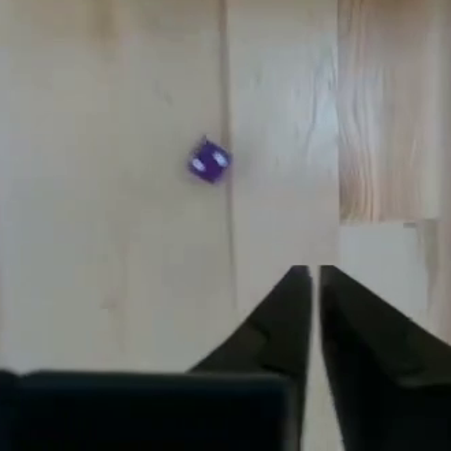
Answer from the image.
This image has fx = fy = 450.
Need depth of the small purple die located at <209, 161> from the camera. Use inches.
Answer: 6.3 inches.
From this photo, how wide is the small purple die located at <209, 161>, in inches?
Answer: 0.5 inches.
